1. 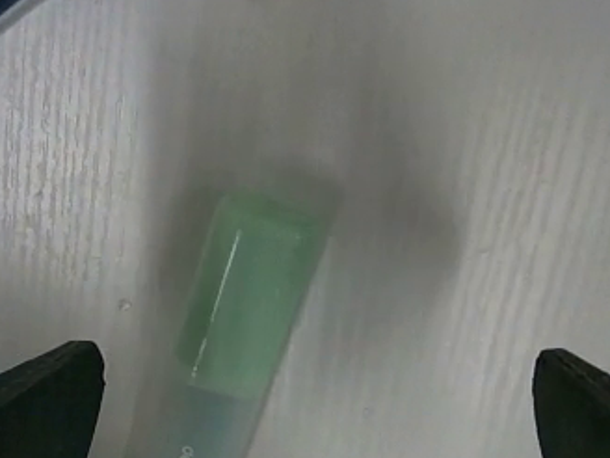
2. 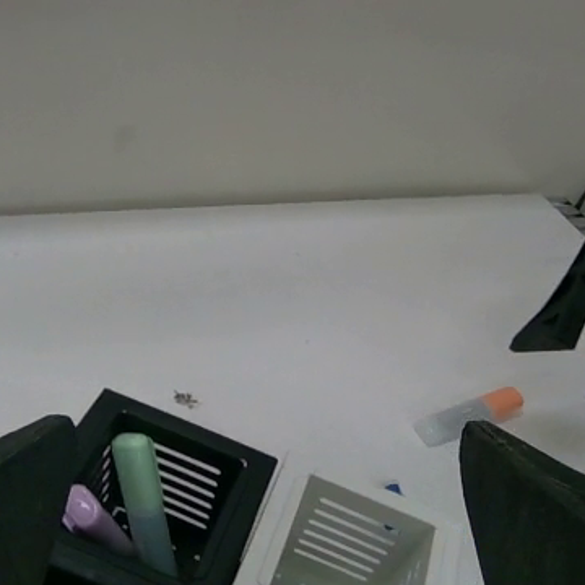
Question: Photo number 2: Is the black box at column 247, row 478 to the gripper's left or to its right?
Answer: left

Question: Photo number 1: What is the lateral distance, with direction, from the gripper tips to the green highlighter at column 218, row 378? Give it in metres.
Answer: 0.024 to the left

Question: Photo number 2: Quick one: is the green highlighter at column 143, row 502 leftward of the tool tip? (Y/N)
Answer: Y.

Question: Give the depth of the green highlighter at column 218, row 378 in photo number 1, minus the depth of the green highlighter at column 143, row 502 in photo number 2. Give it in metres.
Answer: -0.168

